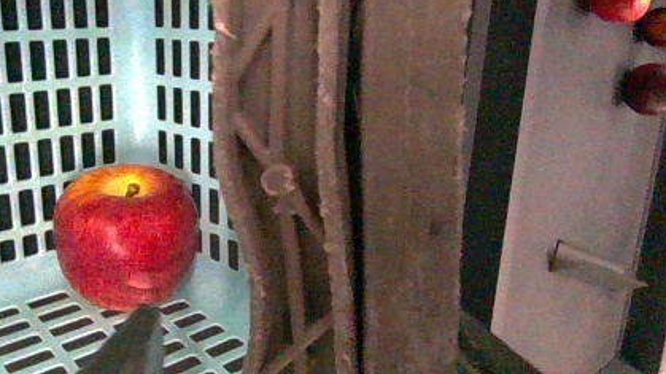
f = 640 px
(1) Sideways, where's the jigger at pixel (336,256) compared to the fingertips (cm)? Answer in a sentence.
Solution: I don't see the jigger anywhere in the frame.
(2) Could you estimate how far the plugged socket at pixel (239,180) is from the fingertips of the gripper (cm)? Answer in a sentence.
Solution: I can't answer that: there isn't a plugged socket in the photo.
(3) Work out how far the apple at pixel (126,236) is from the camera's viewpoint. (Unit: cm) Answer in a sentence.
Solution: It's 32.8 cm away.
